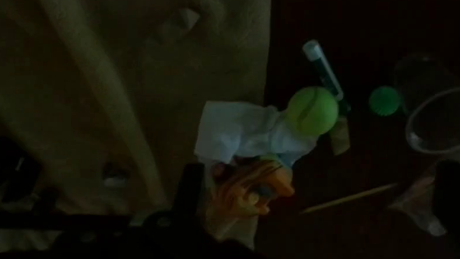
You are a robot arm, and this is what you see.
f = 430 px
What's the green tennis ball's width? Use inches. 2.6 in
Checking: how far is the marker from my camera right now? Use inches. 20.3 in
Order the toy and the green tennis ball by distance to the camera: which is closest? the green tennis ball
